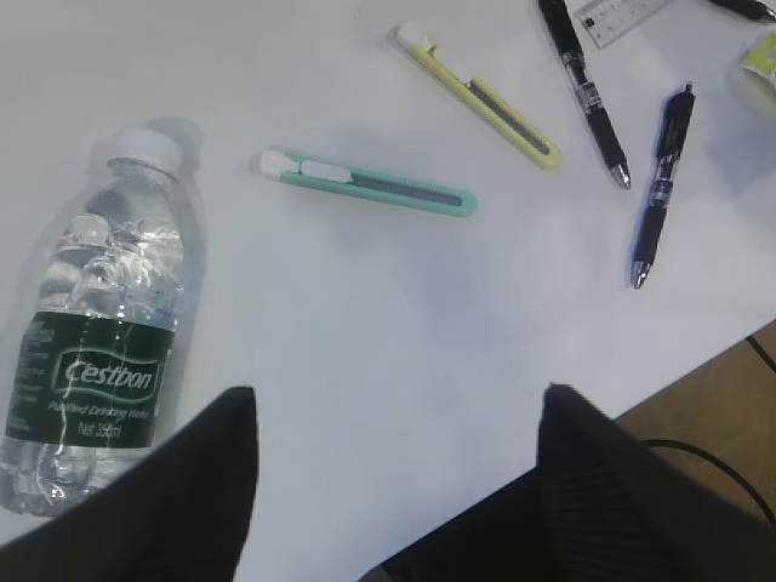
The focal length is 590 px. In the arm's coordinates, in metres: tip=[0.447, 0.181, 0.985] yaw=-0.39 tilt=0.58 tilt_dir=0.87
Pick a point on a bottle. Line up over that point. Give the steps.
Bottle: pixel (98, 338)
Spot straight below the gripper: (319, 398)
Offset right in the image ≈ -0.098 m
Offset up in the image ≈ 0.027 m
Image right, in the arm's axes = (cos(yaw), sin(yaw)) = (cos(-0.39), sin(-0.39)) = (0.925, -0.380)
Image up, in the arm's axes = (-sin(yaw), cos(yaw)) = (0.380, 0.925)
Move = offset right × image right + offset up × image up = -0.098 × (0.925, -0.380) + 0.027 × (0.380, 0.925) = (-0.080, 0.062) m
New position = tip + move = (0.447, 0.181) + (-0.080, 0.062) = (0.367, 0.243) m
Distance to move = √((-0.080)² + 0.062²) = 0.101 m
Lined up before moving (within 0.02 m)? 0.101 ≥ 0.02, so no
